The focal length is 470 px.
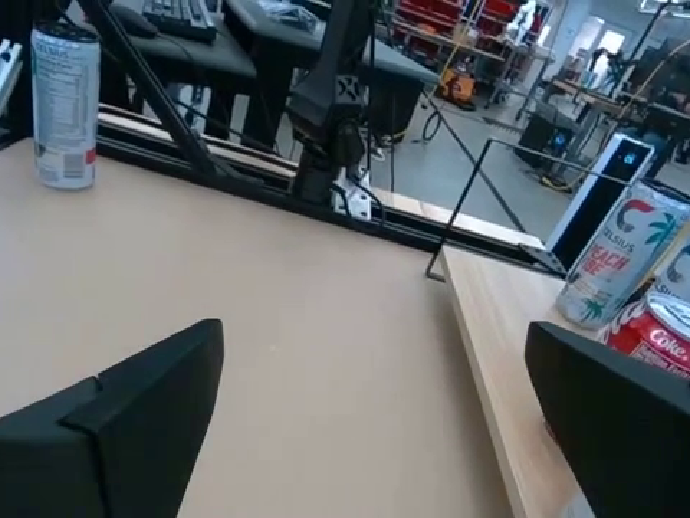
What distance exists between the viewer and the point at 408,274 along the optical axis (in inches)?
23.00

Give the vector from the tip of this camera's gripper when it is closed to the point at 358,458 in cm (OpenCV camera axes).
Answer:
(0.2, 12.3, 22.2)

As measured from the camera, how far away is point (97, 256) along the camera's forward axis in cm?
42.2

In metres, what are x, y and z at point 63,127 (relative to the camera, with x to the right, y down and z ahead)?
(-0.278, -0.130, 0.451)

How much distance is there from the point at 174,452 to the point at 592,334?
0.508m

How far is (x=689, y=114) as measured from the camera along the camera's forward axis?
3.556 metres

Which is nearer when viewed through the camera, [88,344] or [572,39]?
[88,344]

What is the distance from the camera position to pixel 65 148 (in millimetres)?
463

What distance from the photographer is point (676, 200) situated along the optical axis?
43.3cm

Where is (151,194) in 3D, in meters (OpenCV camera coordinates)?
(-0.230, -0.076, 0.548)

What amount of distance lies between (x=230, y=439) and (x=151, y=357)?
257 millimetres

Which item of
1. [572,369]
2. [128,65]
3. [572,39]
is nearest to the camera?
[572,369]

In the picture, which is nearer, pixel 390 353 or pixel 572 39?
pixel 390 353

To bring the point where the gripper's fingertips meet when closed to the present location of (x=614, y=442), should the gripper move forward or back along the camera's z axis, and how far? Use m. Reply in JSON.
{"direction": "back", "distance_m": 0.031}

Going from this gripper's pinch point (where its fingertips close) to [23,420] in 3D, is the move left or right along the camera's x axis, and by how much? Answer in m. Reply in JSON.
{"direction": "left", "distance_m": 0.050}

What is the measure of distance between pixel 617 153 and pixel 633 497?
2.073m

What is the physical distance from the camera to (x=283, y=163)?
0.714 metres

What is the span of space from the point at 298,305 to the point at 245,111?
77.1 centimetres

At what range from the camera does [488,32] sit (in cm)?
427.7

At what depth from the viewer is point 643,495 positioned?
2.85 inches

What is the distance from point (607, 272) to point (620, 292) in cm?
2.5

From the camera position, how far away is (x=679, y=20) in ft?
13.217

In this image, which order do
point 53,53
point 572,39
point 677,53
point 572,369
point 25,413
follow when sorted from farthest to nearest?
1. point 572,39
2. point 677,53
3. point 53,53
4. point 572,369
5. point 25,413

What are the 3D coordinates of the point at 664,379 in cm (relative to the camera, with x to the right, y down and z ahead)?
(5.3, 2.0, 7.7)

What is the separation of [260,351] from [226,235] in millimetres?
182

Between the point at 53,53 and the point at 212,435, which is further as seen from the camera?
the point at 53,53

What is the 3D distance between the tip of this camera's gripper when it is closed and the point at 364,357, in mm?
324
